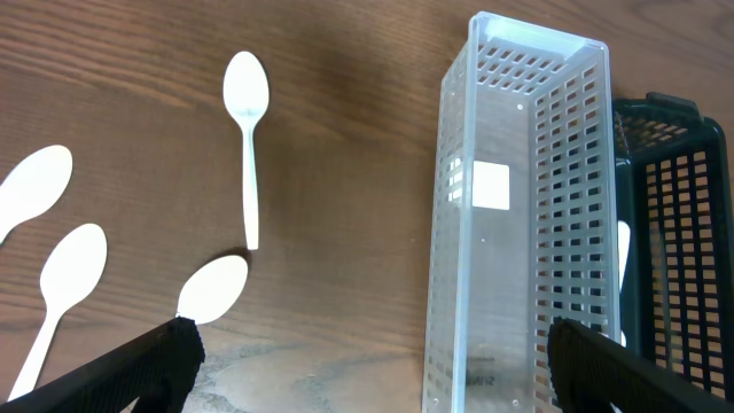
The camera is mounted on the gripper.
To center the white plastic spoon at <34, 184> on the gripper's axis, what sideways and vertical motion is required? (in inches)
The sideways and vertical offset from the gripper's axis to the white plastic spoon at <34, 184> is 10.0 in to the left and 1.4 in down.
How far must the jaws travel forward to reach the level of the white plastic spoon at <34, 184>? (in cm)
Ignoring sideways offset, the white plastic spoon at <34, 184> is ahead of the fingertips along the tool axis by 18.8 cm.
